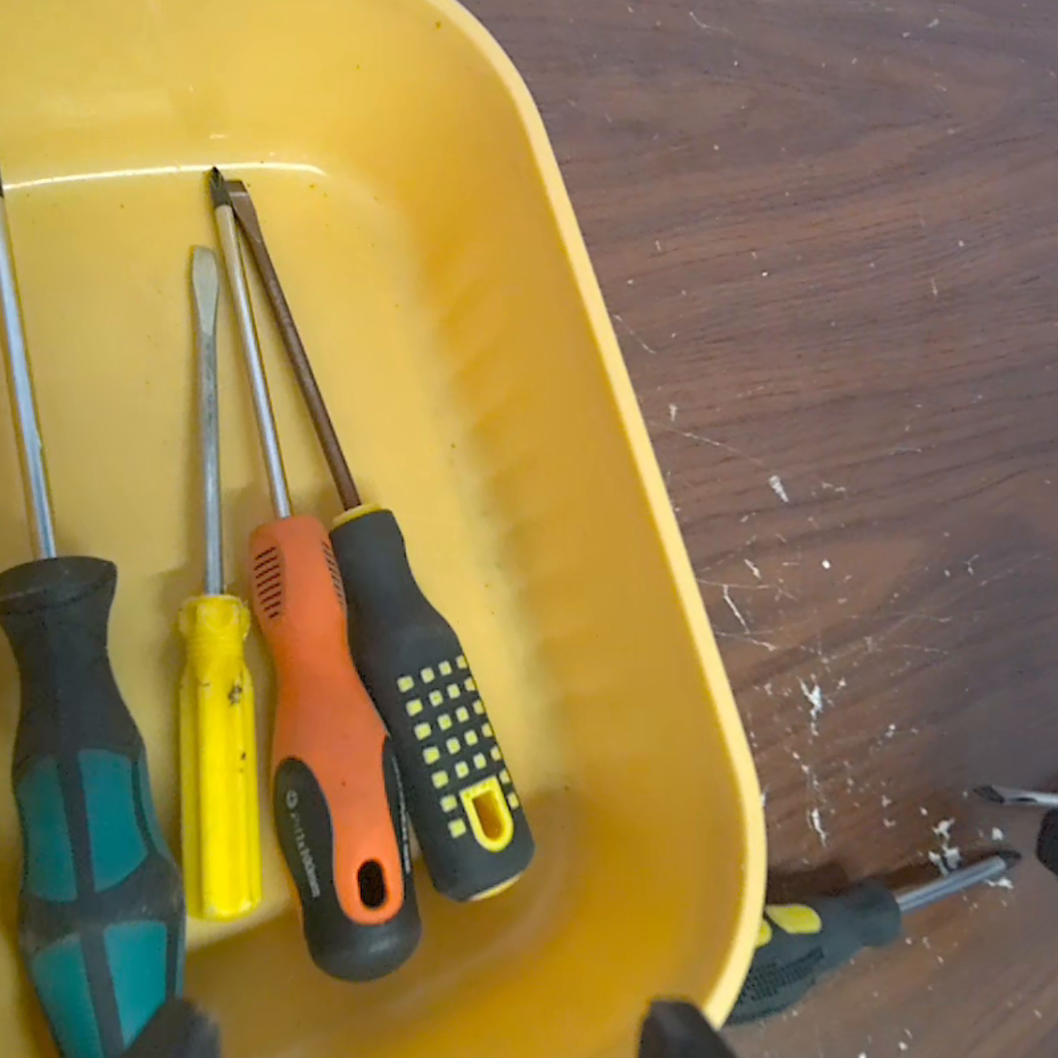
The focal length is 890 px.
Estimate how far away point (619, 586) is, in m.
0.22
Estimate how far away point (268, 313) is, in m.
0.25
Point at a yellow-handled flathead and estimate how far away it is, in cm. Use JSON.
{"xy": [218, 695], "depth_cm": 20.7}
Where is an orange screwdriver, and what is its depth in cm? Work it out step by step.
Pixel: (341, 805)
Opposite edges: (240, 248), (370, 979)
Span in pixels = sqrt((370 - 240)^2 + (979 - 248)^2) = 742 px
Actual span: about 17.8 cm
Depth = focal length * actual span / span in pixels = 890 * 17.8 / 742 = 21.4 cm
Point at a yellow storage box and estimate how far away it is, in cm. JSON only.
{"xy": [138, 55], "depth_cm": 22.2}
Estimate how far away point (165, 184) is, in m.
0.25
